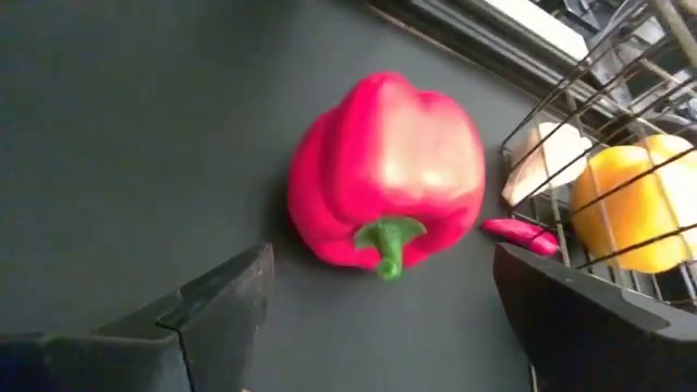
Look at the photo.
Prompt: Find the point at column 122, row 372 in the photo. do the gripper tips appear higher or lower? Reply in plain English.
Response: The gripper tips are higher in the photo.

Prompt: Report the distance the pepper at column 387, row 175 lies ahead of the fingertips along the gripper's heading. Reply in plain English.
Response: To be level with the pepper at column 387, row 175, the gripper must still advance 18 mm.

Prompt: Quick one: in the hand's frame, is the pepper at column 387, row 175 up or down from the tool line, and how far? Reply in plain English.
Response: The TCP, moving up or down in the gripper's frame to center on the pepper at column 387, row 175, needs to go 21 mm up.

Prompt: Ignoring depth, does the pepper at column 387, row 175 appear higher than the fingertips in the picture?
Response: Yes.

